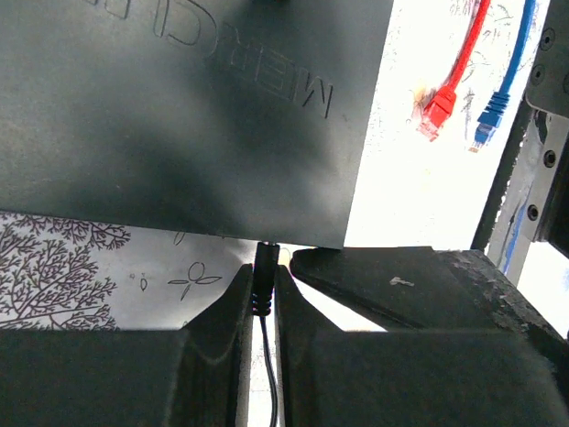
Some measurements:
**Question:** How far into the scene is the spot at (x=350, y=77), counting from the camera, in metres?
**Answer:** The z-distance from the camera to the spot at (x=350, y=77) is 0.14 m.

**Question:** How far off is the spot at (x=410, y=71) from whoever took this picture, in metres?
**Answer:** The camera is separated from the spot at (x=410, y=71) by 0.22 m.

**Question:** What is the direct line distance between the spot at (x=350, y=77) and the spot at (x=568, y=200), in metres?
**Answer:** From the spot at (x=350, y=77) to the spot at (x=568, y=200) it is 0.08 m.

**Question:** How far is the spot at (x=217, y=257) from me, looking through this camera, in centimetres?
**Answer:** The estimated depth of the spot at (x=217, y=257) from the camera is 14 cm.

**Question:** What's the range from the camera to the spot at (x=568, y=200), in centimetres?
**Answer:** From where the picture was taken, the spot at (x=568, y=200) is about 13 cm away.

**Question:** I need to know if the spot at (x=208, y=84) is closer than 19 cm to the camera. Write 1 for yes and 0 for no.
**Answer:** 1

